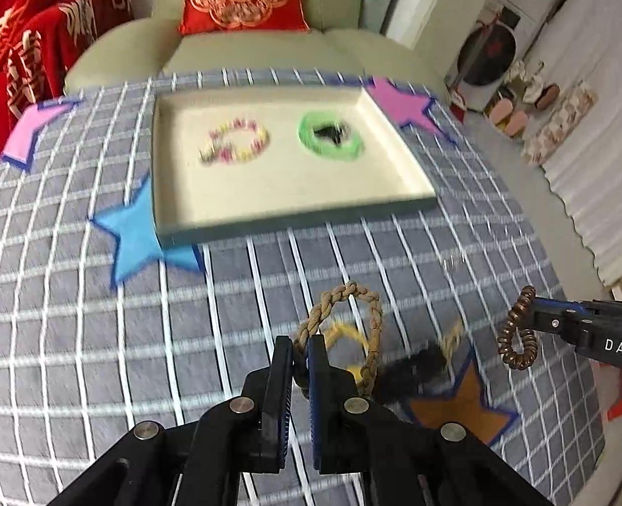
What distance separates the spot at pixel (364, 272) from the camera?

11.2 in

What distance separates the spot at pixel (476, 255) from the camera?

13.1 in

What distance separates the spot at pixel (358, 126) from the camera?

15.7 in

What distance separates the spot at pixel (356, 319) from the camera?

10.1 in

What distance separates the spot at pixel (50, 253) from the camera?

8.4 in

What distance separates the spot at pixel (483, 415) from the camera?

9.3 in

